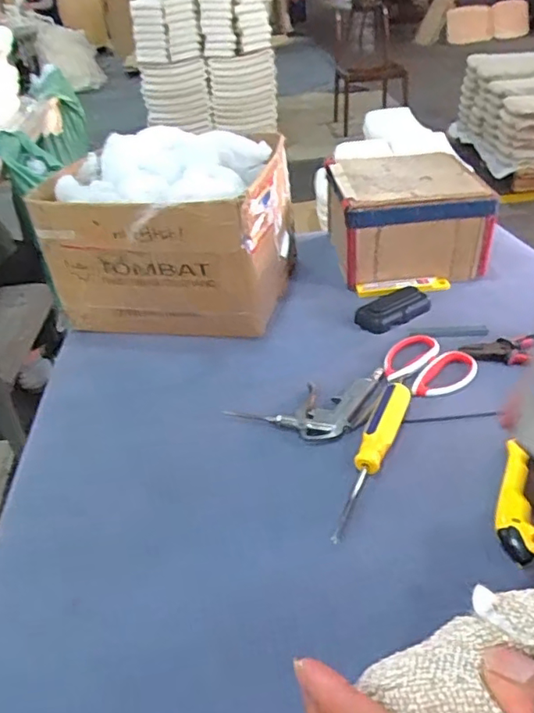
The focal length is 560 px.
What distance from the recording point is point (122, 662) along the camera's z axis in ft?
1.390

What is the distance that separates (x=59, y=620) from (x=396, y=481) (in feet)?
1.049

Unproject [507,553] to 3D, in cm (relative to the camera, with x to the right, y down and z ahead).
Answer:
(20.1, 16.4, 46.5)

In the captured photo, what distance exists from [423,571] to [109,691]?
25.9 centimetres

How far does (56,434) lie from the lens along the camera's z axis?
2.046 feet

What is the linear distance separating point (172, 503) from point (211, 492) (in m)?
0.039

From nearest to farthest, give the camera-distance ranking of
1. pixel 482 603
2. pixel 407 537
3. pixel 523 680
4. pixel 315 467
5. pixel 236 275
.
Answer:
pixel 523 680, pixel 482 603, pixel 407 537, pixel 315 467, pixel 236 275

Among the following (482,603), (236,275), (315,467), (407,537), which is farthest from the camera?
(236,275)

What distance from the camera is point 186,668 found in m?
0.418

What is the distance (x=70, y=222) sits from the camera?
2.290 ft

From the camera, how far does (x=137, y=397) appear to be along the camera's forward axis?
652mm

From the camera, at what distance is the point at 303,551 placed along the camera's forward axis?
0.486 meters

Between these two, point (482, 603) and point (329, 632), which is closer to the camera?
point (482, 603)

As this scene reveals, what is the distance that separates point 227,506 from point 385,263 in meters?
0.444

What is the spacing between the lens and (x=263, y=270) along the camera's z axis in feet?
2.395

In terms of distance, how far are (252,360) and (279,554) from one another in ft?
0.912

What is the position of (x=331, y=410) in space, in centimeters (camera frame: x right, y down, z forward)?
(7.1, 5.9, 61.5)

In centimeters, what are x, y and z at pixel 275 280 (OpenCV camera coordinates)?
(1.1, -10.4, 76.3)

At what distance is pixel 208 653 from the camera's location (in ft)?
1.399

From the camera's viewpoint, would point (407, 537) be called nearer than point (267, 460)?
Yes

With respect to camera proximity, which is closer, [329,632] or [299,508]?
[329,632]

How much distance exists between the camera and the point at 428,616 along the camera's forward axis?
43.7cm

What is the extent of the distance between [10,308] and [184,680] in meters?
1.344
